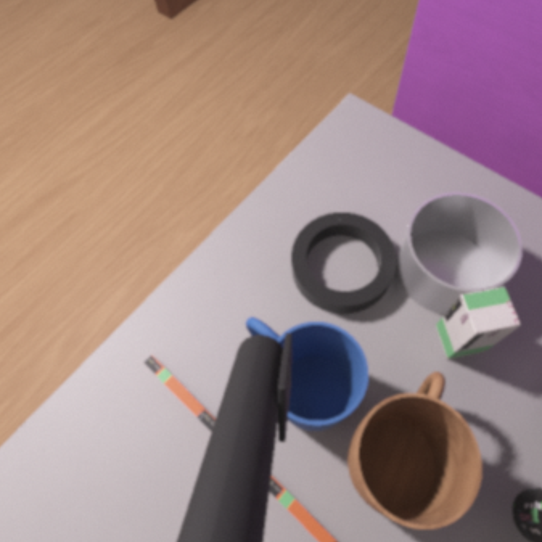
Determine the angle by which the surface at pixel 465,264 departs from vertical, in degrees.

90

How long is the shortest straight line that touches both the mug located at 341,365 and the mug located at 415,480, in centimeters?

1.0

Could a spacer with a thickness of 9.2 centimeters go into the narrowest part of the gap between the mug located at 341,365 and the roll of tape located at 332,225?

No

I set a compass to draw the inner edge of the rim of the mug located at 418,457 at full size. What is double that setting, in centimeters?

8.0

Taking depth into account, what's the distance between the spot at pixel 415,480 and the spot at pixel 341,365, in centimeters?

11.4

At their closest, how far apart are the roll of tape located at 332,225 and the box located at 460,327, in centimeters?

5.9

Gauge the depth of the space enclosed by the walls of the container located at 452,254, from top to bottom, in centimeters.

6.4

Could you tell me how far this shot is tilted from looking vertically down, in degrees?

26

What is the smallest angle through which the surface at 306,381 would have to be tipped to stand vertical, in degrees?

90

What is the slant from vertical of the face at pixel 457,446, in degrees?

1

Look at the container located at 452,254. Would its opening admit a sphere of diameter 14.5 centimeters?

No

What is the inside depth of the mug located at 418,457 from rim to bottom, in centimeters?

9.6

